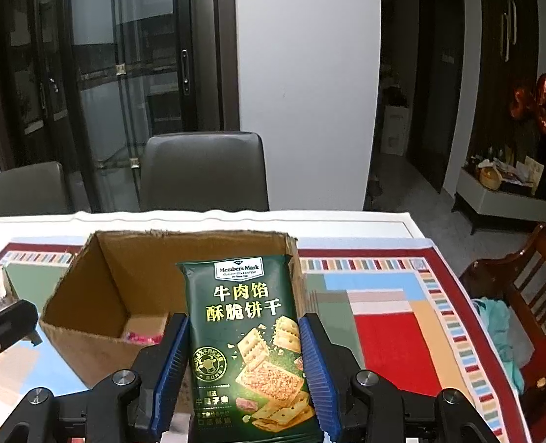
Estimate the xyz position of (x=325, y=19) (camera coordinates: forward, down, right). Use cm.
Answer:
(101.1, -81.4, 22.9)

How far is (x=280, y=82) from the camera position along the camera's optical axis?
115.8 cm

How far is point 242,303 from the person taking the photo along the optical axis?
117 mm

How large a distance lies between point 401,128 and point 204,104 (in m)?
2.601

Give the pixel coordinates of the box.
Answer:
(93, 294)

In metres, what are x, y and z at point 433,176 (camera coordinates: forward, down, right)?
(2.666, -0.459, 1.584)

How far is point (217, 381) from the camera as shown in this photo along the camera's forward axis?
3.90 inches

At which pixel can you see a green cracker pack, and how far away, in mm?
(247, 353), 106 mm

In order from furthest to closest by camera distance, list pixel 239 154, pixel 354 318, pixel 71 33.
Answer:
pixel 71 33 > pixel 239 154 > pixel 354 318

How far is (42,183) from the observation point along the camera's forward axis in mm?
696

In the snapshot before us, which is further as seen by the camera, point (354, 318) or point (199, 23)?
point (199, 23)

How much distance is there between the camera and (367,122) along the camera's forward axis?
1.239m

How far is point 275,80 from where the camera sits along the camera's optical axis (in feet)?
3.784

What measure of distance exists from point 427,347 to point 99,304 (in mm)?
434

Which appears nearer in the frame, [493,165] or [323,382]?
[323,382]

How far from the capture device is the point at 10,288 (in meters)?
0.116

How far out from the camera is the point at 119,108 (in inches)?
51.56

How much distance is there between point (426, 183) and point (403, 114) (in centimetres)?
87.9

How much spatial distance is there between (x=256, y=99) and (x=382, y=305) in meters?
1.026
